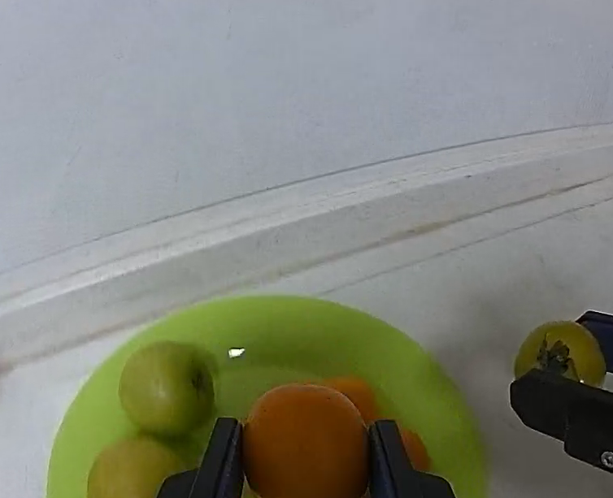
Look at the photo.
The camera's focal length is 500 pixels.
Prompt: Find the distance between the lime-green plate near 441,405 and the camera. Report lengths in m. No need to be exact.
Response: 0.25 m.

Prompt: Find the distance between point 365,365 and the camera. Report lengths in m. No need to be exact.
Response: 0.28 m.

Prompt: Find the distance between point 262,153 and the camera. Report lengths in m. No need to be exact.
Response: 0.31 m.

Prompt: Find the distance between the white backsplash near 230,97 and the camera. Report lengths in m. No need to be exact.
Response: 0.28 m.

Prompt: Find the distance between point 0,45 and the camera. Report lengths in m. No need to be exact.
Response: 0.20 m.

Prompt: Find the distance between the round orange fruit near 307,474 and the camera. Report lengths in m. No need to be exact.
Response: 0.10 m.

